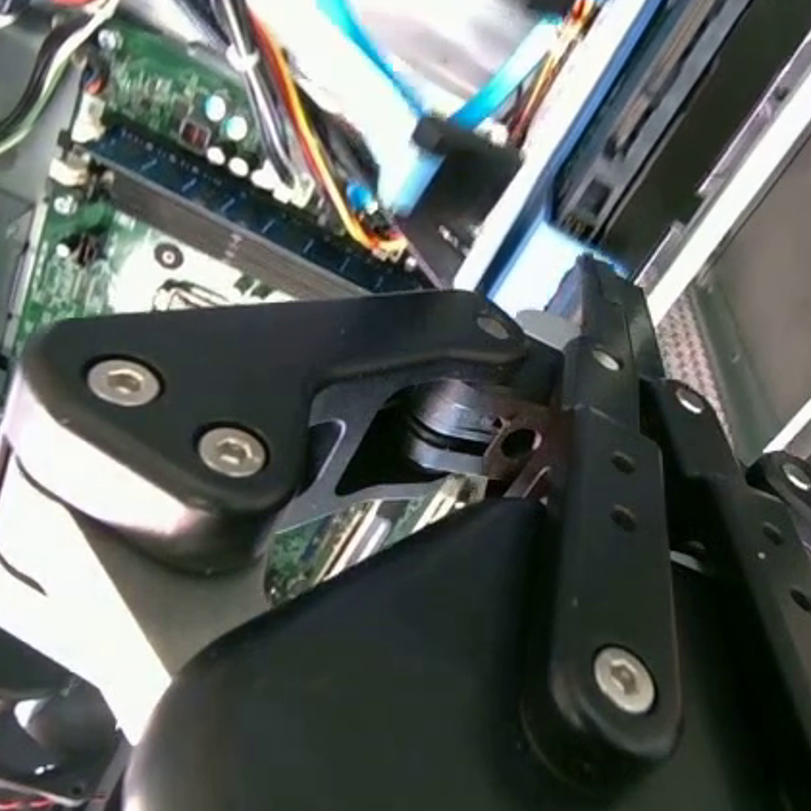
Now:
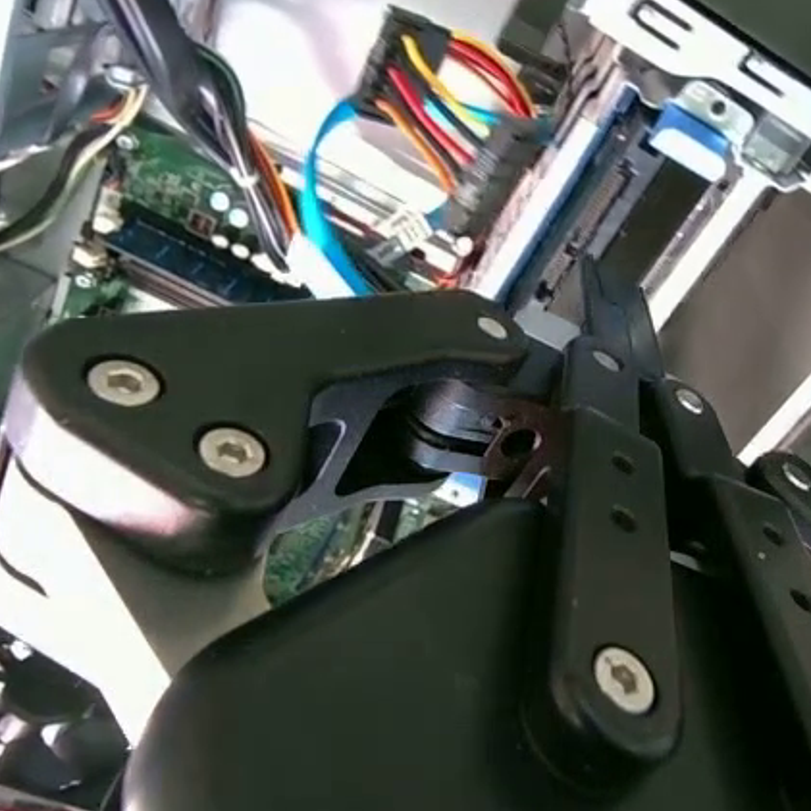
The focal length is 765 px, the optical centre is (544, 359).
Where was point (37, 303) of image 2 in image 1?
[12, 233]
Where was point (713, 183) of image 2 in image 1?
out of view
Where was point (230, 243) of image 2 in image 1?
[227, 158]
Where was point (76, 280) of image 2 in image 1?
[54, 204]
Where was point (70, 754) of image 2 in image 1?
[47, 734]
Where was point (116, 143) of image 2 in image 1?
[97, 40]
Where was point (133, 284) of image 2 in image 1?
[118, 207]
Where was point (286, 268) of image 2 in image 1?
[291, 181]
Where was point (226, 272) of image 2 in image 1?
[222, 191]
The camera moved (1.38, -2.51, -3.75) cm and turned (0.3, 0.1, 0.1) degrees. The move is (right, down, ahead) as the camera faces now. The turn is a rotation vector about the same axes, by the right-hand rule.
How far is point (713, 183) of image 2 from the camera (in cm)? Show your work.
Match in image 1: out of view, so can't triangulate
Estimated depth ~ 17.9 cm
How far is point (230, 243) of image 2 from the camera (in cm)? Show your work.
Match in image 1: (227, 158)
Lens distortion: small
Without the rotation = (227, 158) rotated by (-0.3, -0.1, -0.1) degrees = (226, 163)
Shift in y = 163 - 243 = -80 px
Pixels from centre = 163 - 359 = -196 px
Depth = (focal length * move down - pixels from centre * move ahead) / shift = (765 * (-2.51) - (-196) * (-3.75)) / (-80) = (-1920.15 - 735) / (-80) = -2655.15 / (-80) = 33.2 cm
